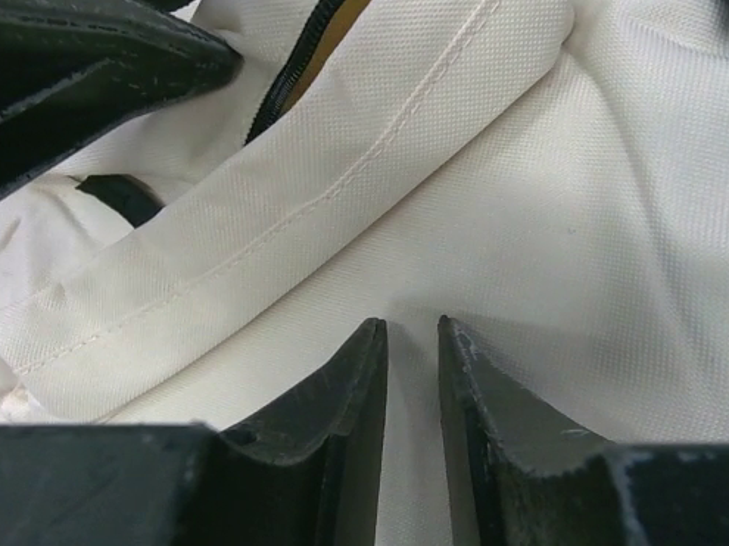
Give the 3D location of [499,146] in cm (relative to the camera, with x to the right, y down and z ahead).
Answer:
(3.3, -3.1, 13.7)

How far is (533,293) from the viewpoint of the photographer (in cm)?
13.3

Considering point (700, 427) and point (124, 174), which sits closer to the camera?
point (700, 427)

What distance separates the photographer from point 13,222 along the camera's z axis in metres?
0.223

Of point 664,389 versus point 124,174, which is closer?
point 664,389

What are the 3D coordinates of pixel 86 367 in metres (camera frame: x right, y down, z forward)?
(-0.084, 0.029, 0.184)

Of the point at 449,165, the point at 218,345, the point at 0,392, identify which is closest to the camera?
the point at 449,165

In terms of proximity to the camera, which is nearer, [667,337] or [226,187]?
[667,337]

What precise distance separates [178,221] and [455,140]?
7.7cm

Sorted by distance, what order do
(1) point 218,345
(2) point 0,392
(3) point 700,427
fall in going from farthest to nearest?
(2) point 0,392, (1) point 218,345, (3) point 700,427

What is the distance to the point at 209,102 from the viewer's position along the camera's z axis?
16.0cm

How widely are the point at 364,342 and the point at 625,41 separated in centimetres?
8.8

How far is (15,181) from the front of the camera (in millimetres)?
128

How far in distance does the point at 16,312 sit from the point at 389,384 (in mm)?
121

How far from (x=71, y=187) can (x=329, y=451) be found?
0.172m

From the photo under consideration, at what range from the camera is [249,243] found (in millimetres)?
155

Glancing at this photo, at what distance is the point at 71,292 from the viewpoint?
181mm

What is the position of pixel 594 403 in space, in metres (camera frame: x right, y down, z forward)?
(0.051, 0.029, 0.124)

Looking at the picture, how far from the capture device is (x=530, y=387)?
13.2 cm

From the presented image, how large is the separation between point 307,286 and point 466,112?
0.214 feet

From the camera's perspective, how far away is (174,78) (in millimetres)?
132

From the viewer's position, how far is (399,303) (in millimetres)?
150
